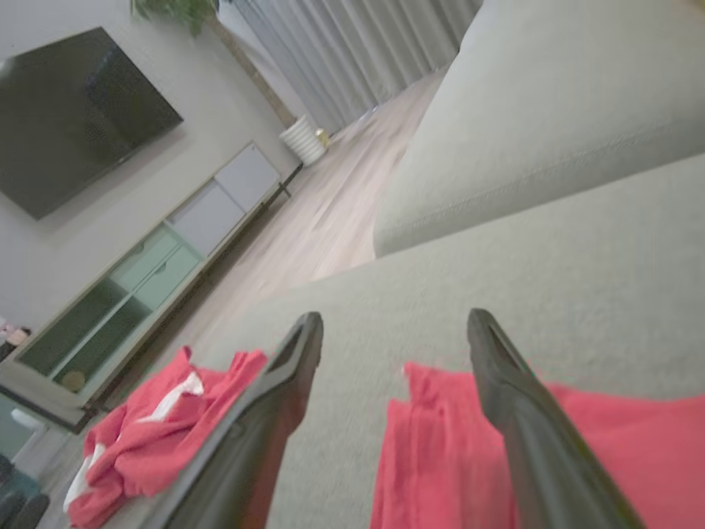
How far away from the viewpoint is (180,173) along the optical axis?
282.0 centimetres

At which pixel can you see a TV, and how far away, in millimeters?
(38, 118), 2186 millimeters

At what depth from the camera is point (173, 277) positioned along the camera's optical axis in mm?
2216

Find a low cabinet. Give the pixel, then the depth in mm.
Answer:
(162, 272), 2179 mm

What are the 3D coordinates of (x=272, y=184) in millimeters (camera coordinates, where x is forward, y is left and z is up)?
(2970, 617, 619)

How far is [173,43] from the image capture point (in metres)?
3.063

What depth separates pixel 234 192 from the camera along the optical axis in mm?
2696

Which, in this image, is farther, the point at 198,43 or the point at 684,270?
the point at 198,43

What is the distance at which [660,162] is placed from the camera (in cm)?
36.2

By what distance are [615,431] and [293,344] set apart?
0.115m

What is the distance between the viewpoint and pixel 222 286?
2315mm

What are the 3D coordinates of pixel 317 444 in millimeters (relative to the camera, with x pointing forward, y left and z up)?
(254, 25, -129)

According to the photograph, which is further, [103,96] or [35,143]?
[103,96]

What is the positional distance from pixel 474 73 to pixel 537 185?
20.23 inches

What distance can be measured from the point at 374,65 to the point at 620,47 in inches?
138.90

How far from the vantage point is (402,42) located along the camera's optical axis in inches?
134.35

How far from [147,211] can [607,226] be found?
2.813 meters

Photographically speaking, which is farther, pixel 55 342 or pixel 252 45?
pixel 252 45

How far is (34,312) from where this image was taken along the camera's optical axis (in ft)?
6.563
